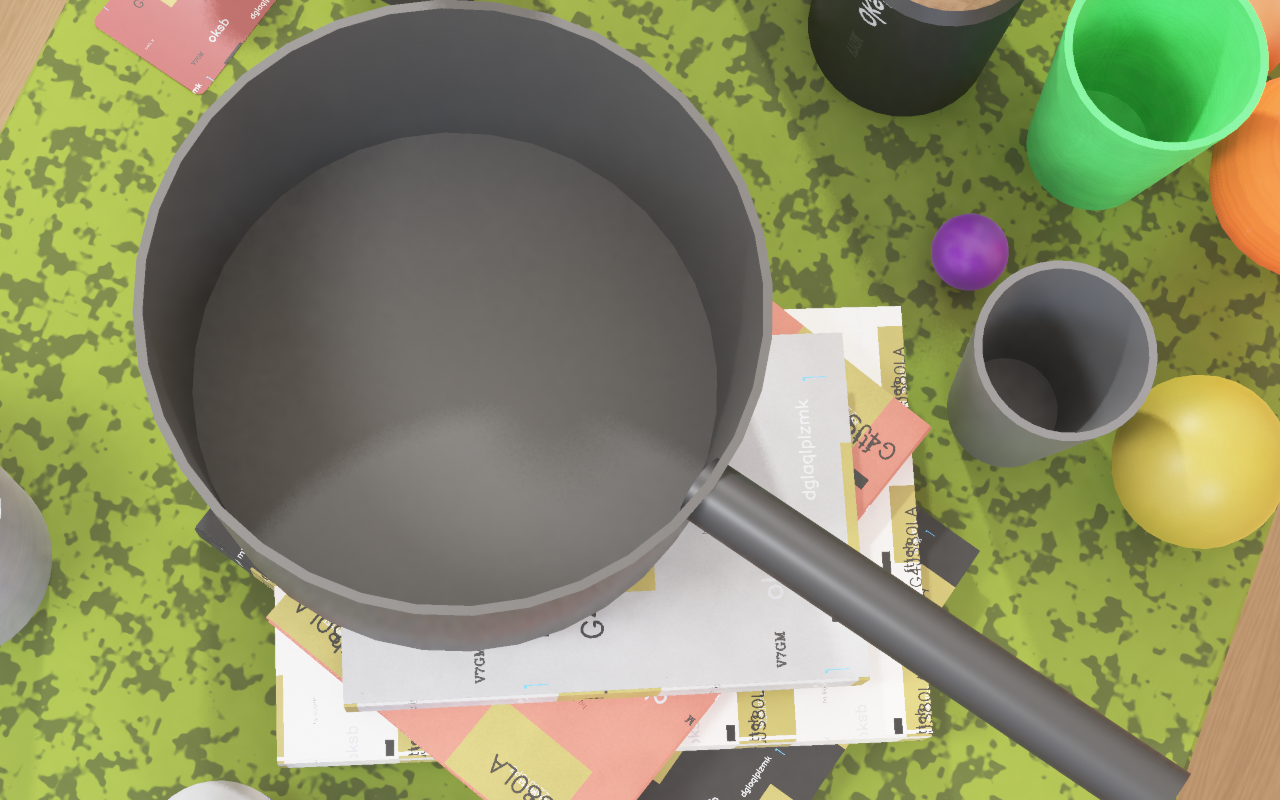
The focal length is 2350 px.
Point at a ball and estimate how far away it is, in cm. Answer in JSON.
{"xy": [969, 252], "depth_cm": 91.6}
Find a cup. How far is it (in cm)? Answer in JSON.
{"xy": [1144, 91], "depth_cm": 94.7}
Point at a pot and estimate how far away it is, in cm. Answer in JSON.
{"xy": [504, 354], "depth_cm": 84.6}
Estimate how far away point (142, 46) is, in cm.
94.0
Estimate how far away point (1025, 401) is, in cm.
93.1
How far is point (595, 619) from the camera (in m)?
0.830
